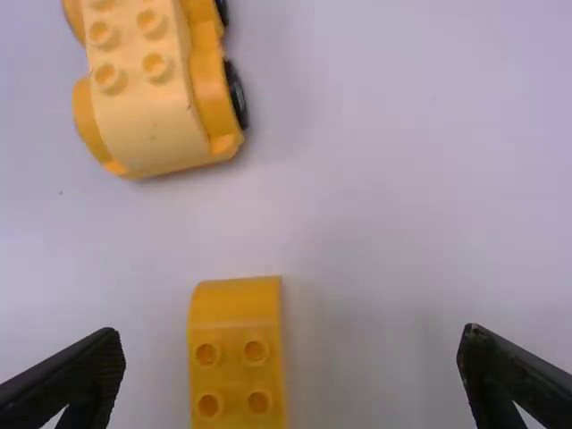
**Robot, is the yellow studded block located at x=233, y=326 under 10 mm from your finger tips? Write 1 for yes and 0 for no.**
0

